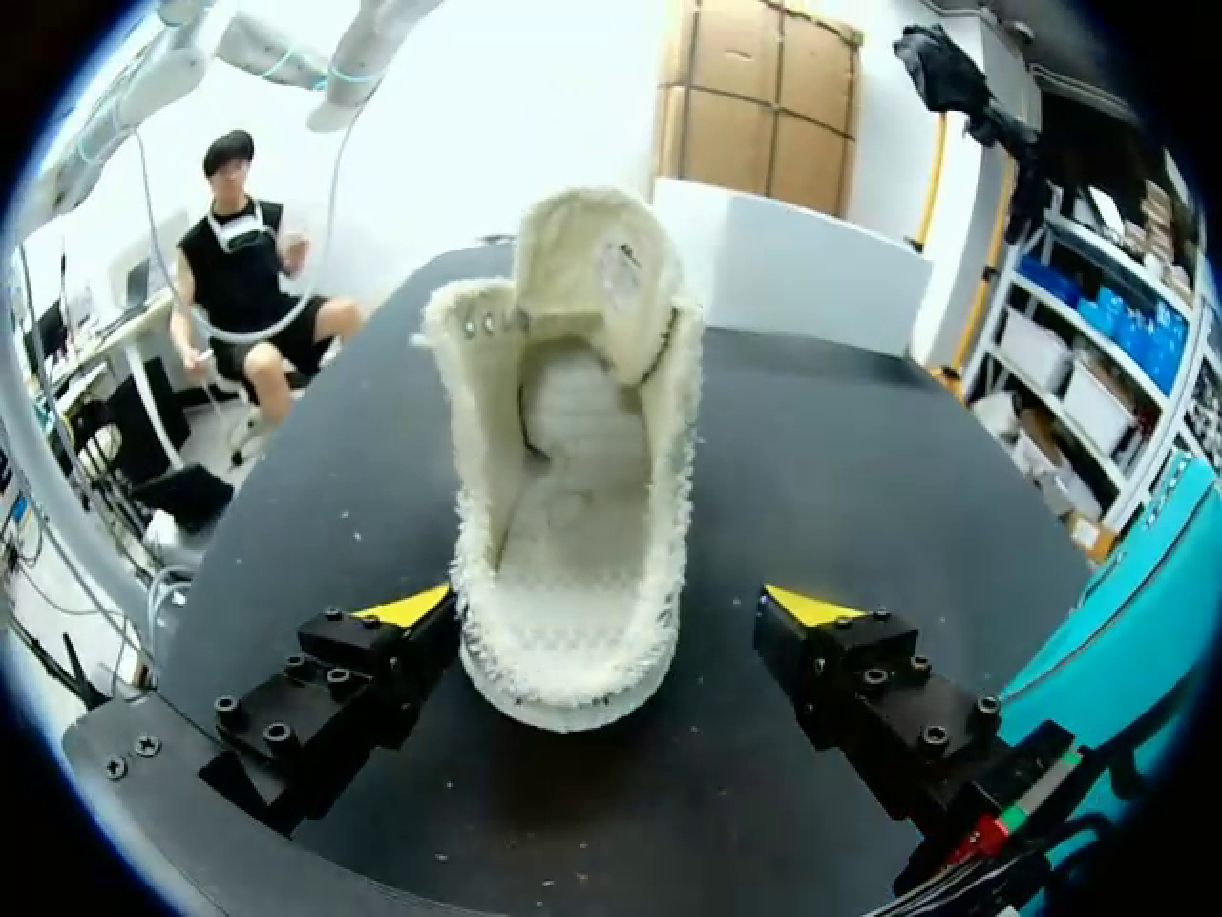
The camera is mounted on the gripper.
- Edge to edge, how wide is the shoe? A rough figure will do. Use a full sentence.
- The real-world width of the shoe is close to 0.08 metres.
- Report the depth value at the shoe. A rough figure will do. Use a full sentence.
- Judging by eye, the shoe is 0.18 metres from the camera.
